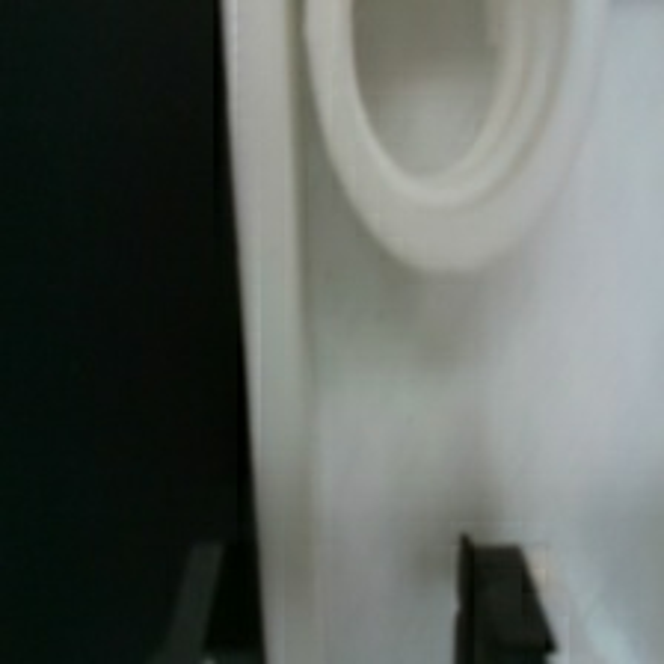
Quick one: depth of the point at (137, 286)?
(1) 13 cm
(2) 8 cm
2
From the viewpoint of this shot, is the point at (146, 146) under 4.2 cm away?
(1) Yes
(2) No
2
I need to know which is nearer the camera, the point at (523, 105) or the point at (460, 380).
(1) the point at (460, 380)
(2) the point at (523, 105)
2
